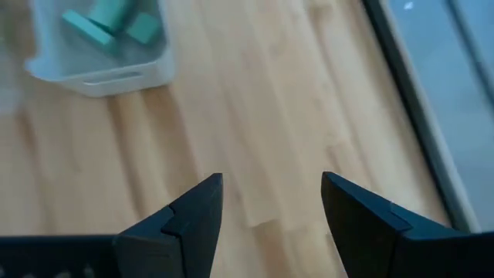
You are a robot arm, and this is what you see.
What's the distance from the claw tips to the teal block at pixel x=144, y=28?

Around 31.1 centimeters to the teal block at pixel x=144, y=28.

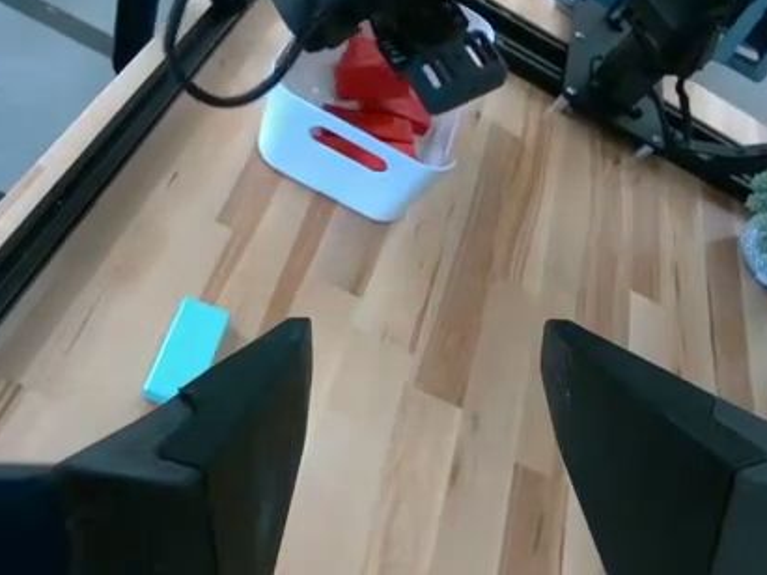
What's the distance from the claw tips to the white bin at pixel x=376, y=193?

Around 33.3 centimeters to the white bin at pixel x=376, y=193.

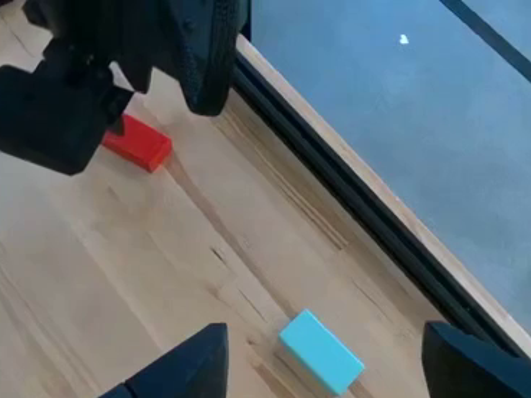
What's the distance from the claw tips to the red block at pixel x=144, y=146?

Around 31.7 centimeters to the red block at pixel x=144, y=146.

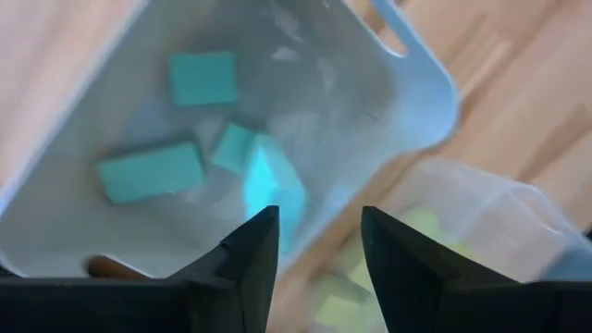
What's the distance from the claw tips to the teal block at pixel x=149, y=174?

Around 13.3 centimeters to the teal block at pixel x=149, y=174.

